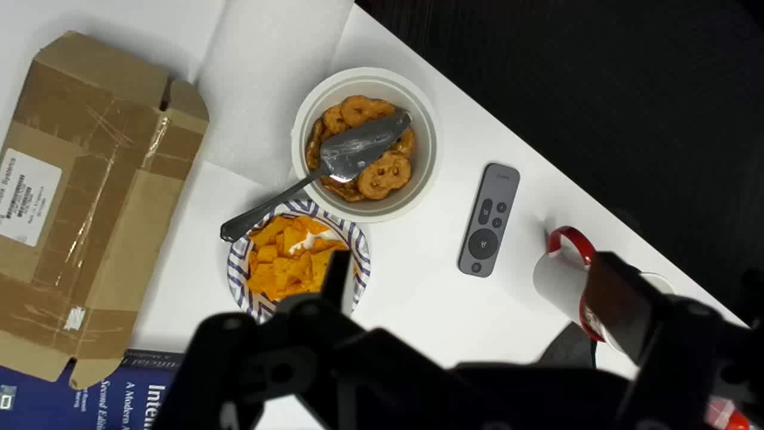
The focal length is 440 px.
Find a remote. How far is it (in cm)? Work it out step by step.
Location: (489, 221)
Opposite edges: (472, 275), (504, 164)
Apparent size = √((504 - 472)² + (275 - 164)²) = 116 px
Real size ≈ 14.7 cm
Distance from the camera = focal length · real size / apparent size = 440 · 14.7 / 116 = 55.8 cm
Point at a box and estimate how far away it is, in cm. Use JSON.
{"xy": [105, 197], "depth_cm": 39.7}
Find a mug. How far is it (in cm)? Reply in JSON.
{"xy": [558, 278], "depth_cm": 53.6}
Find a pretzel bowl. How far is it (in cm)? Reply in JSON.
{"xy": [433, 155], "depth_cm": 49.4}
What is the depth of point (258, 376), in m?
0.111
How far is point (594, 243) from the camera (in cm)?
60.4
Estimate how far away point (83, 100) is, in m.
0.388
